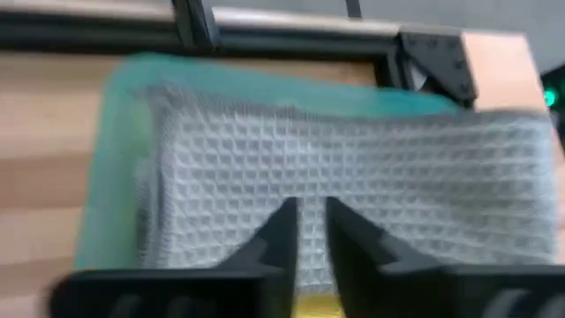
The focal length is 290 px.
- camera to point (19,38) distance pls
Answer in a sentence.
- Looking through the camera, point (19,38) is about 0.168 m away.
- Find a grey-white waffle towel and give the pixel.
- (335,168)
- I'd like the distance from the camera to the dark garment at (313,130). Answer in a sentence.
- I can't find the dark garment in this picture.
